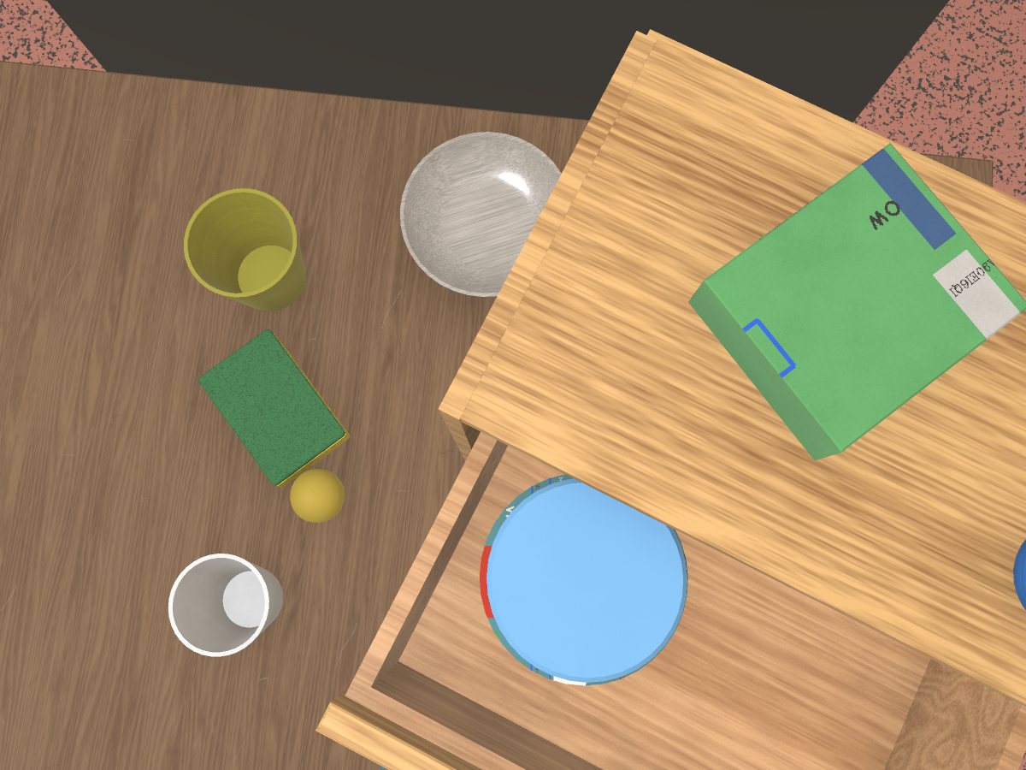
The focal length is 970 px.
Input: The jar at x=581, y=583 and the bowl at x=474, y=209: which is further from the camera?
Output: The bowl.
Input: I need to know which is nearer the camera, the cup at x=223, y=604 or the box at x=856, y=304.
Output: The box.
Input: Give me the range from the camera to the surface at x=241, y=295. Measure in cm.
Output: Roughly 72.3cm.
Input: What's the camera depth reading for the surface at x=57, y=460? Measure in cm.
Output: Roughly 79.7cm.
Input: Does the camera see the surface at x=468, y=702 from a shorter distance than the surface at x=278, y=446?
Output: Yep.
